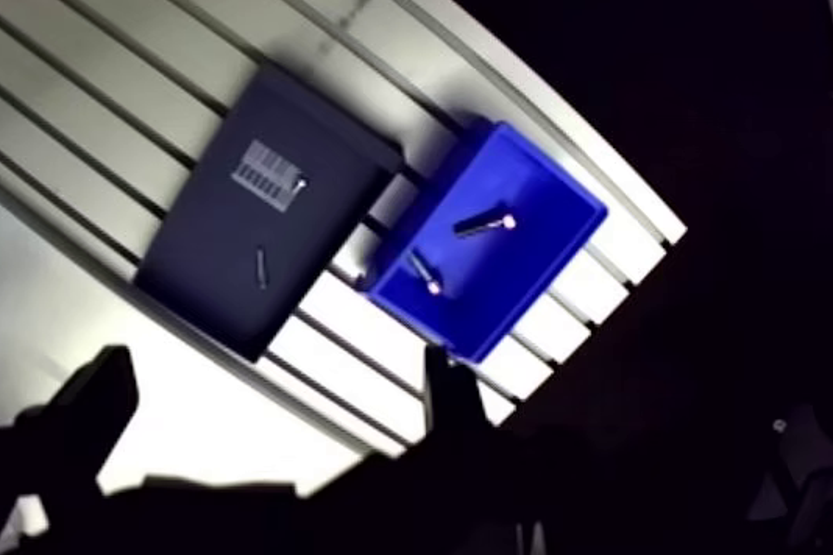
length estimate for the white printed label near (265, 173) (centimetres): 5.1
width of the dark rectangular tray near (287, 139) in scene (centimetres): 12.8
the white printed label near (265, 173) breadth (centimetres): 3.5
